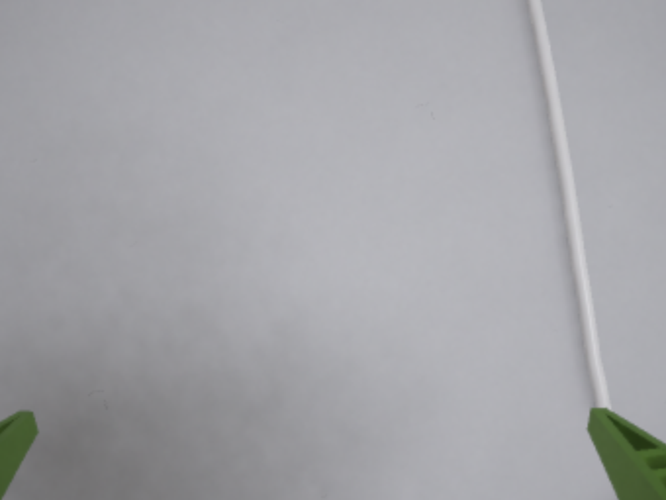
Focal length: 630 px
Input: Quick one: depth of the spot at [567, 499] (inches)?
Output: Approx. 8.8 in.
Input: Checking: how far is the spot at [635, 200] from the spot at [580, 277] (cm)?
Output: Approx. 4.7 cm.
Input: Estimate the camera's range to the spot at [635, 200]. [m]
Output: Approx. 0.245 m.
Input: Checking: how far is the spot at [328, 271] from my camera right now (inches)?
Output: Approx. 8.8 in.
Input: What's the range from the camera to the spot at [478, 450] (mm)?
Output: Approx. 222 mm.
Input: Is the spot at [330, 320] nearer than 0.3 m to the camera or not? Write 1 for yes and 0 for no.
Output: 1
